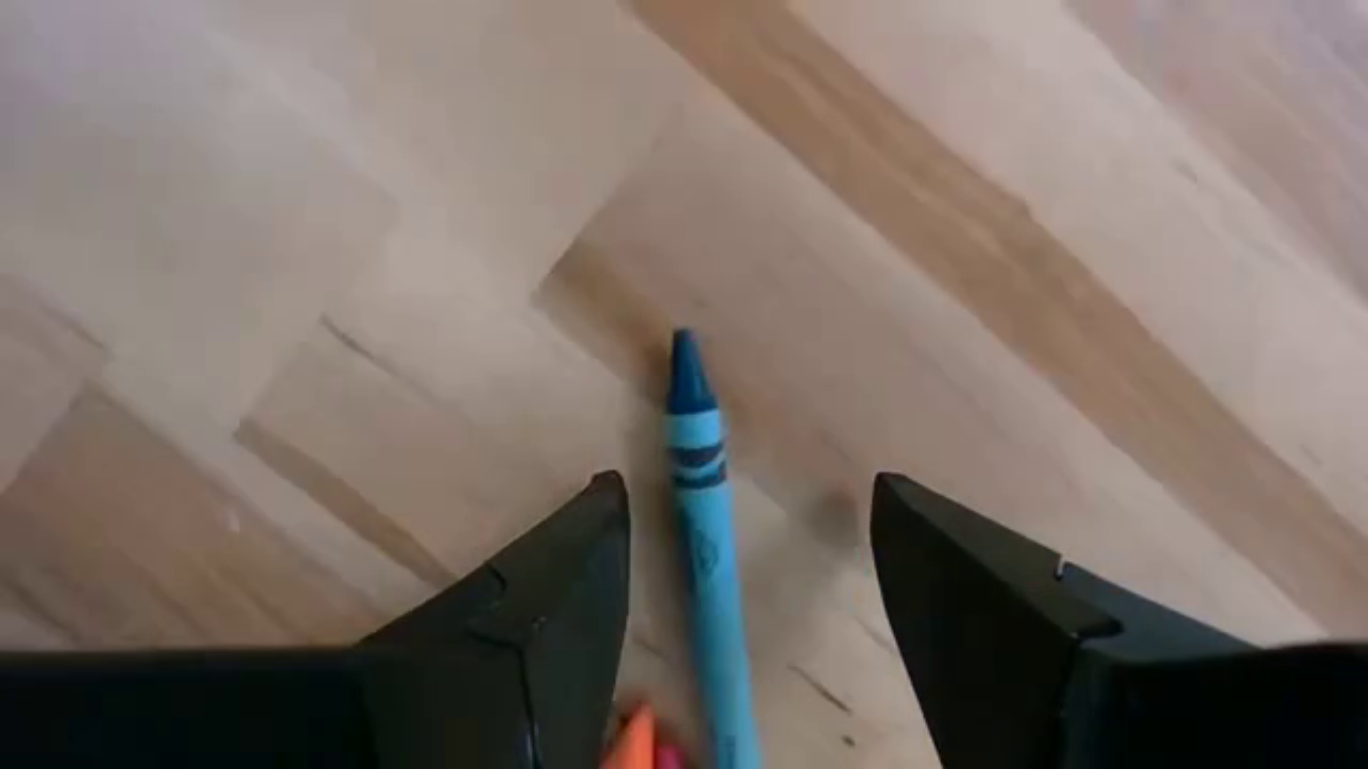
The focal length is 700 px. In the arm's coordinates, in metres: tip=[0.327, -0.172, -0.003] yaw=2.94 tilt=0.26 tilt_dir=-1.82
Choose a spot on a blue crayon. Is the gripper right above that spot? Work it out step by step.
Blue crayon: at (702, 513)
Going straight down, the gripper lands at: (761, 493)
Error right in the image ≈ -0.010 m
Error up in the image ≈ -0.001 m
Image right, in the arm's axes = (cos(yaw), sin(yaw)) = (cos(2.94), sin(2.94)) = (-0.980, 0.200)
Image up, in the arm's axes = (-sin(yaw), cos(yaw)) = (-0.200, -0.980)
Move = error right × image right + error up × image up = -0.010 × (-0.980, 0.200) + (-0.001) × (-0.200, -0.980) = (0.010, -0.001) m
New position = tip + move = (0.327, -0.172) + (0.010, -0.001) = (0.337, -0.173) m
Distance to move = √(0.010² + (-0.001)²) = 0.010 m
Lined up (within 0.02 m)? 0.010 < 0.02, so yes
